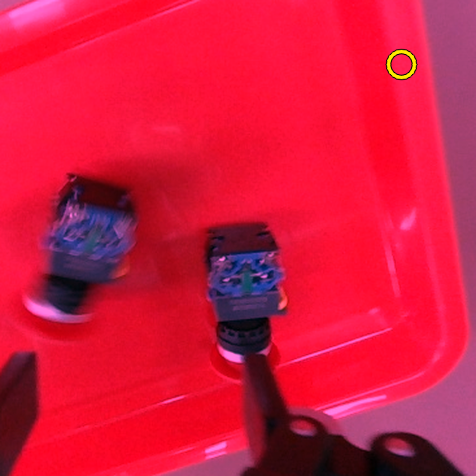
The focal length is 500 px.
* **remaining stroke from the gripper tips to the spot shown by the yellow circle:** 6 centimetres
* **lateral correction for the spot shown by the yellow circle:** Right by 11 centimetres
